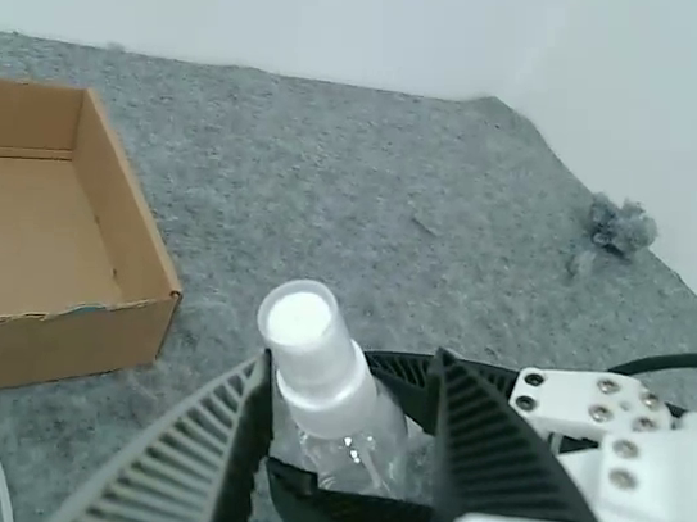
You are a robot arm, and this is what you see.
Tell me if the spot at (84, 207) is nearer to the camera than 90 centimetres. Yes
Given the spot at (478, 282) and the spot at (89, 354), return the one farther from the camera. The spot at (478, 282)
Given the spot at (293, 23) and the spot at (443, 495), return the one farther from the camera. The spot at (293, 23)
I need to know which of the spot at (621, 42) and the spot at (44, 91) is farther from the camera. The spot at (621, 42)
What's the straight distance from the spot at (443, 495) over to the spot at (84, 207)? Report lengths in cm. Approximately 32.9 centimetres
Please estimate how far the spot at (621, 42) lies from the spot at (89, 354). Report lengths in cm. Approximately 65.6 centimetres
